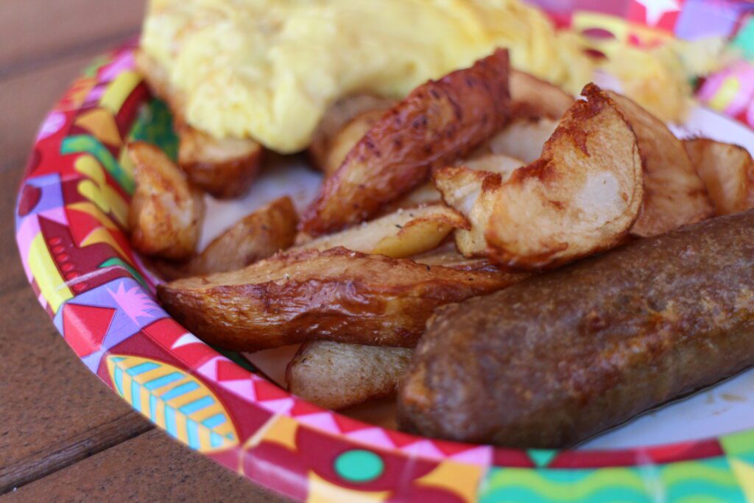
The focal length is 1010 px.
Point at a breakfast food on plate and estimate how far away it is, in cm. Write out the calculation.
Position in the image: (322, 300)
Edge pixels: (166, 308), (525, 275)
Span in the image = sqrt((525 - 166)**2 + (308 - 275)**2) = 361 px
Actual span ~ 7.0 cm
Depth = focal length * actual span / span in the image = 1010 * 7.0 / 361 = 19.6 cm
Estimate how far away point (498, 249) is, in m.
0.18
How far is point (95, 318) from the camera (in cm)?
19.9
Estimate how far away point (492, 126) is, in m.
0.24
